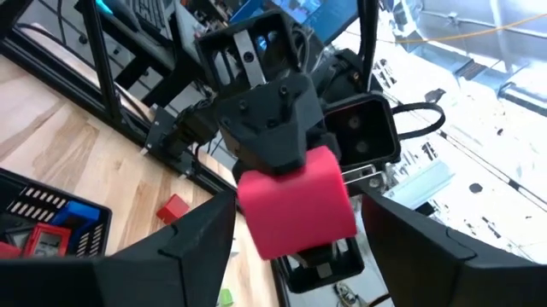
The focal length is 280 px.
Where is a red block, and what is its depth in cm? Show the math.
Position in the image: (175, 208)
Edges: (163, 220), (182, 201)
Apparent span = √((182 − 163)² + (220 − 201)²) = 27 px
True span ≈ 5.2 cm
Distance from the camera = focal length × true span / apparent span = 280 × 5.2 / 27 = 53.9 cm
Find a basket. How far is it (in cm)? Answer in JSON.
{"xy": [32, 200], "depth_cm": 32.3}
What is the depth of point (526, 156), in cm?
316.0
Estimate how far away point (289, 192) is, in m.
0.10
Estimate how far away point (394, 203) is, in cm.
9.2
